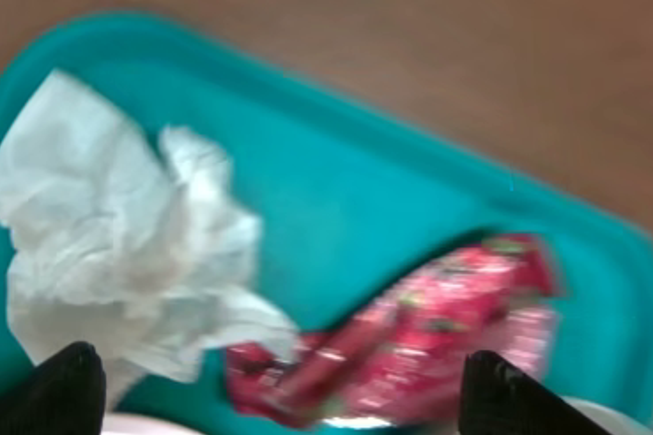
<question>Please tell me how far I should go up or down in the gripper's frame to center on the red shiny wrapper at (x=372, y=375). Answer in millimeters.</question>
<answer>down 87 mm</answer>
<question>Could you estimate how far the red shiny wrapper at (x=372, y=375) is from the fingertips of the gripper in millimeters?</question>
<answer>about 126 mm</answer>
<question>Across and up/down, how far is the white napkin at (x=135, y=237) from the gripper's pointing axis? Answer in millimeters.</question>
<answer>left 51 mm, down 35 mm</answer>
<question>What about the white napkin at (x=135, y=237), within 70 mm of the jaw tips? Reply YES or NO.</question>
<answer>NO</answer>
